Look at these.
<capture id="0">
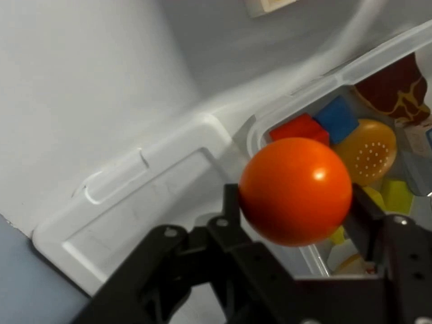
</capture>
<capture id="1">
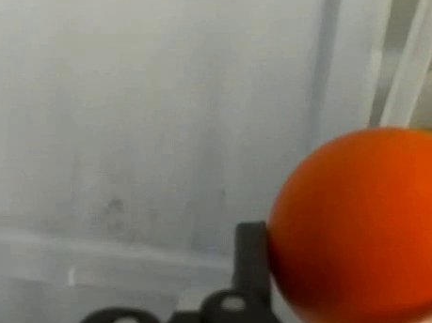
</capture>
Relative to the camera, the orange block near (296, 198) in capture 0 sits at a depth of 14 cm.
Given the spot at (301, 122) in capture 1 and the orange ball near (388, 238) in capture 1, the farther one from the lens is the spot at (301, 122) in capture 1.
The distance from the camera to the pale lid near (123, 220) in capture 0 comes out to 32 cm.
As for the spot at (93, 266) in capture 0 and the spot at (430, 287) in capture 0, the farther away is the spot at (93, 266) in capture 0.
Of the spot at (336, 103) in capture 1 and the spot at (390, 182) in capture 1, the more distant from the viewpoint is the spot at (336, 103) in capture 1.
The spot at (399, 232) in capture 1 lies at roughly 14 cm from the camera.
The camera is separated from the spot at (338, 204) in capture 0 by 14 cm.
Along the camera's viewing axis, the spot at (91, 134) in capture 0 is 30 cm out.
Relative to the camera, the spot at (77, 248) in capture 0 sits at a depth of 32 cm.
